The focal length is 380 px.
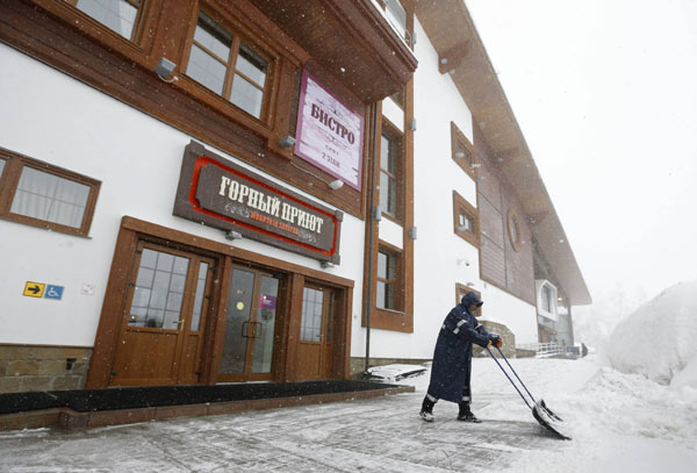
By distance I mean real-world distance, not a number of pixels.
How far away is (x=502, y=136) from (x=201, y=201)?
801 inches

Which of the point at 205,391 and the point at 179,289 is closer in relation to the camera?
the point at 205,391

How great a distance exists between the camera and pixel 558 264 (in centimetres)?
3634

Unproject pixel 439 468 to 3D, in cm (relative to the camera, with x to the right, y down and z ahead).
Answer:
(69, 175, 282)

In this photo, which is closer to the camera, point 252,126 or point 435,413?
point 435,413

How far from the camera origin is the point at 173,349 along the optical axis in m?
6.64

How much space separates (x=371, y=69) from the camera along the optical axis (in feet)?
34.7

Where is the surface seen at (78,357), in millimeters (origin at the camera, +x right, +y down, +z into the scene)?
(-3834, 1715, 5328)

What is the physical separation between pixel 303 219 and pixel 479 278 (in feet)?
39.2

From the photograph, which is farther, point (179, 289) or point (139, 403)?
point (179, 289)

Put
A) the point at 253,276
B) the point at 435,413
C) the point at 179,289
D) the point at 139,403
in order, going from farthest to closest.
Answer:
1. the point at 253,276
2. the point at 179,289
3. the point at 435,413
4. the point at 139,403

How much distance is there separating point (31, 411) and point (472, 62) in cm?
2000

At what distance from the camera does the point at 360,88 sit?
1141 cm

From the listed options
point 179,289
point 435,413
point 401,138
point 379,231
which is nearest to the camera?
point 435,413

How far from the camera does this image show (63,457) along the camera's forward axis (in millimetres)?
2811

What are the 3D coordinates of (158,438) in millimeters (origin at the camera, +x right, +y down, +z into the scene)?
(-1761, 1874, 3480)

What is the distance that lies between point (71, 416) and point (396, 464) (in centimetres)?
323

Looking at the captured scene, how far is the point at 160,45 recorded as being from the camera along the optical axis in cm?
676

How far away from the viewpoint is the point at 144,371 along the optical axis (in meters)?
6.19

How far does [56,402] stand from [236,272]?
13.2 feet

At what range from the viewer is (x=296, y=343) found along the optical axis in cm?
869

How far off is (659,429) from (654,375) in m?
2.07

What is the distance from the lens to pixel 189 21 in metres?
7.29
